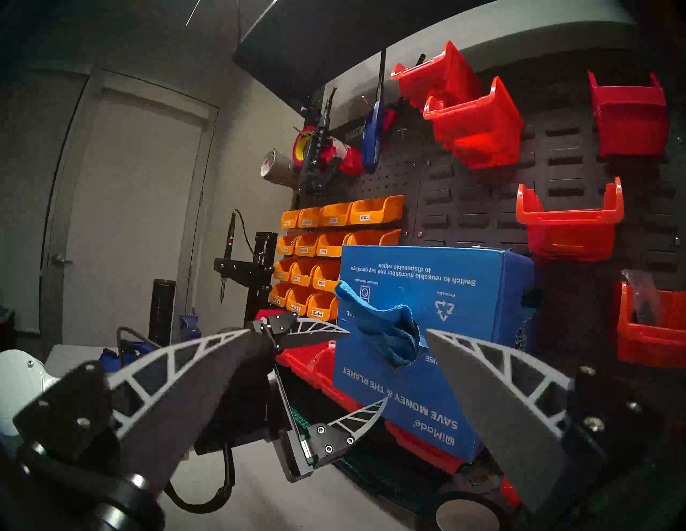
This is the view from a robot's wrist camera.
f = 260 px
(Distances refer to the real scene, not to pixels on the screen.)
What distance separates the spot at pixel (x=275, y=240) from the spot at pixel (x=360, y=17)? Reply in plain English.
Straight line: 0.604 m.

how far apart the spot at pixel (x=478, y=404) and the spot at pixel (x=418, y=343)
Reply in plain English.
About 0.166 m, straight-line.

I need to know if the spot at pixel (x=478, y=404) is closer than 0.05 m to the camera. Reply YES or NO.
NO

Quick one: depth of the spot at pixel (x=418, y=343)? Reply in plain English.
I'd say 0.234 m.

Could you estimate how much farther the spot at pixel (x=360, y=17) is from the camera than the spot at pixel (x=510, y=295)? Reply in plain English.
by 0.344 m

